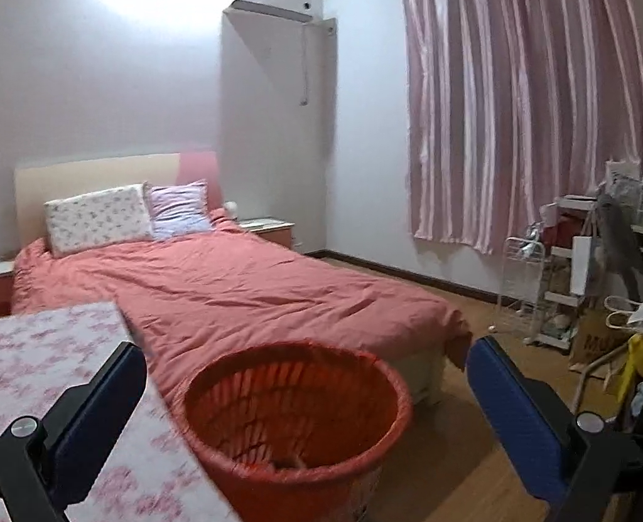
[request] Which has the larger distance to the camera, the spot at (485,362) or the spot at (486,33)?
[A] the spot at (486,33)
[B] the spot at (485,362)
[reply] [A] the spot at (486,33)
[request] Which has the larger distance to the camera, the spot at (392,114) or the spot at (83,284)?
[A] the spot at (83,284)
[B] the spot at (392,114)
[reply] [B] the spot at (392,114)
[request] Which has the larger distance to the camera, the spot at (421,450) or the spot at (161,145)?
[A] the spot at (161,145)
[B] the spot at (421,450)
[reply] [A] the spot at (161,145)
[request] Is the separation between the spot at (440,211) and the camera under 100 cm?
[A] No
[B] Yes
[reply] [A] No
